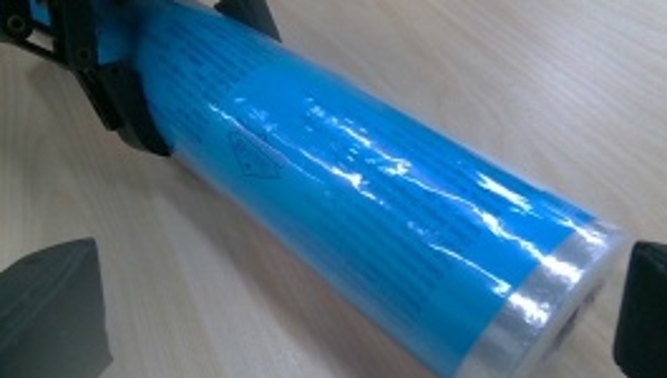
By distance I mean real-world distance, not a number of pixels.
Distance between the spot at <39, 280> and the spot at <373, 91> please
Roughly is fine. 208 millimeters.
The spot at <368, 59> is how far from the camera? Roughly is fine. 284 millimeters.
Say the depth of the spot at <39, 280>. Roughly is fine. 74 millimeters.
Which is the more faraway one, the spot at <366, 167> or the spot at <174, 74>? The spot at <174, 74>.
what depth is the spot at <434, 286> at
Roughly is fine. 121 millimeters.
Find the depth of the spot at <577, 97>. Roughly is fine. 253 millimeters.
